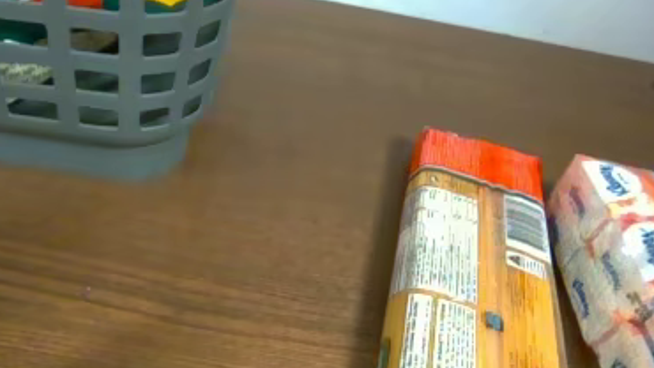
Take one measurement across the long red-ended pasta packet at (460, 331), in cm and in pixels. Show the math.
True size ≈ 8.4 cm
Edge pixels: (386, 320), (561, 346)
Size in the image = sqrt((561 - 386)^2 + (346 - 320)^2) = 177 px
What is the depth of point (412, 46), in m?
0.541
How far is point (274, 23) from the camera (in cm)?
53.0
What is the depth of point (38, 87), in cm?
27.9
